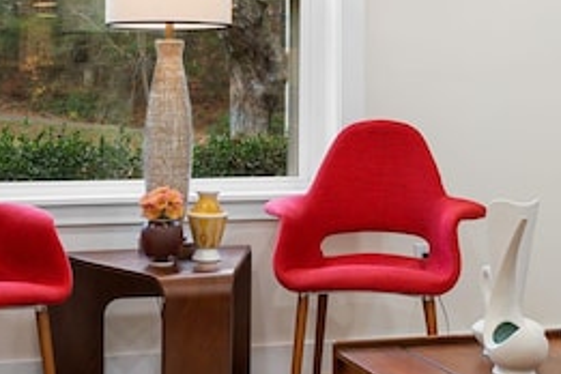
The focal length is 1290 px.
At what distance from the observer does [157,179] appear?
405 cm

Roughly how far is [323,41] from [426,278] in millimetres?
1116

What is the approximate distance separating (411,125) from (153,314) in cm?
111

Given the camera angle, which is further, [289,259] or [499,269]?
[289,259]

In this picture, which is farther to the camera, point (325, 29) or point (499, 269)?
point (325, 29)

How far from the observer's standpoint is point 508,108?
4.78 meters

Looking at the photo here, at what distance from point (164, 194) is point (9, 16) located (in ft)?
3.16

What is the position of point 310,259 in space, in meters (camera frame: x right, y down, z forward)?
(0.10, 0.23, 4.25)

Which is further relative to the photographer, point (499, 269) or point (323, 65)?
point (323, 65)

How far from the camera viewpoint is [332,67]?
4612mm

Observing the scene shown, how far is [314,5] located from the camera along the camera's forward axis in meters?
4.67

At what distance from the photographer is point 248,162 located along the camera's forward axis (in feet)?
15.4

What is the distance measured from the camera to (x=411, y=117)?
467 cm

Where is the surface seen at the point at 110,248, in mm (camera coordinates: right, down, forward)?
(-570, 204, 4357)

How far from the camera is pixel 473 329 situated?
9.45 feet

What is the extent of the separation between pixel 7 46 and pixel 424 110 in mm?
1500

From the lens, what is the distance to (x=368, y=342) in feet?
10.1

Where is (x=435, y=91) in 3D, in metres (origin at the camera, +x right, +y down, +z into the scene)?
(0.56, -0.35, 4.69)

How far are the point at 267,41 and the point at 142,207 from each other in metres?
1.02

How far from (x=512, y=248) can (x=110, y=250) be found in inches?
73.5

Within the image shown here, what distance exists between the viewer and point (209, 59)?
4652mm
